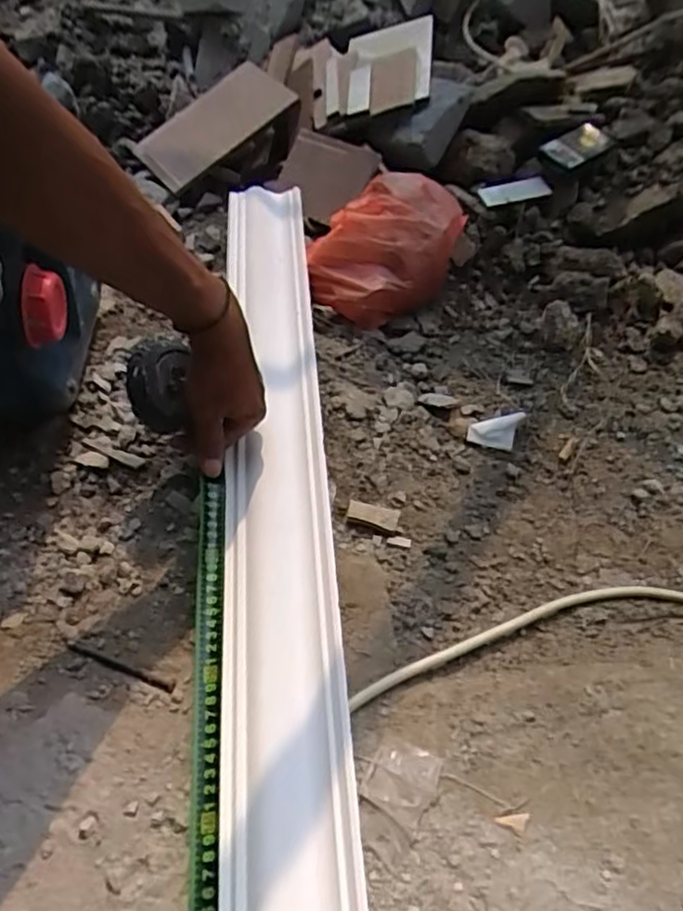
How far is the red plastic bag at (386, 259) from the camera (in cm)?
80.5
